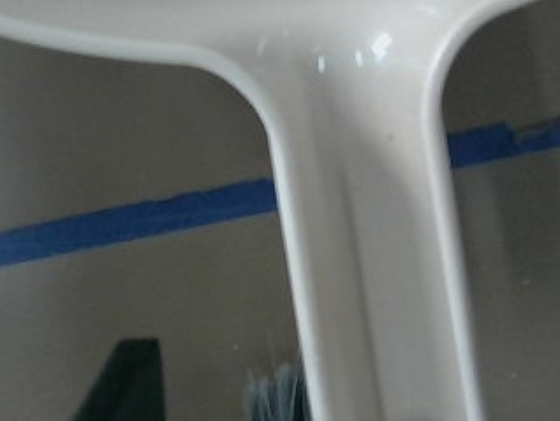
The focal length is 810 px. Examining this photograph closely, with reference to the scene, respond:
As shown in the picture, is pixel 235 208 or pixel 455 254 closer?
pixel 455 254

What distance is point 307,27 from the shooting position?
0.176m

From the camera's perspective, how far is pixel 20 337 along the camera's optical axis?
0.226 m

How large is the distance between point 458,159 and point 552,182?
2.6 centimetres

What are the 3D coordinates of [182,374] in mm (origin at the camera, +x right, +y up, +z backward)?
(-26, -44, -227)

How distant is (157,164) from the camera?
8.30 inches

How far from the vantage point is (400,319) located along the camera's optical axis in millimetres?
167

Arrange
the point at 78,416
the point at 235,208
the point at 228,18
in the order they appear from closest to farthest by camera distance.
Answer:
1. the point at 78,416
2. the point at 228,18
3. the point at 235,208

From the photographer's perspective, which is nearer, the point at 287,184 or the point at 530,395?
the point at 287,184

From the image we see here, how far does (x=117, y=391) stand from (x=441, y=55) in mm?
93

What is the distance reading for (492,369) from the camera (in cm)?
22.4

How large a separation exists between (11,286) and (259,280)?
65mm

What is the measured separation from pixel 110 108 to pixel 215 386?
81mm

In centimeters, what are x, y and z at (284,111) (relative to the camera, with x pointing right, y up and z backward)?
(0.1, 2.0, -16.6)

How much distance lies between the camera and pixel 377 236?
16.5 centimetres

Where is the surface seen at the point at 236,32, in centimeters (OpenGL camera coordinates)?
(-1.0, 4.0, -18.2)

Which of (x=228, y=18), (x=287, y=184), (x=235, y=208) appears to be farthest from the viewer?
(x=235, y=208)

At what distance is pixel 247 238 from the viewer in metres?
0.215

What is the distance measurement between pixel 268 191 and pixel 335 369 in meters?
0.062

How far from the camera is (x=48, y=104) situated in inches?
8.16

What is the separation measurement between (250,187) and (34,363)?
7.7cm

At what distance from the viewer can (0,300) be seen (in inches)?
8.78
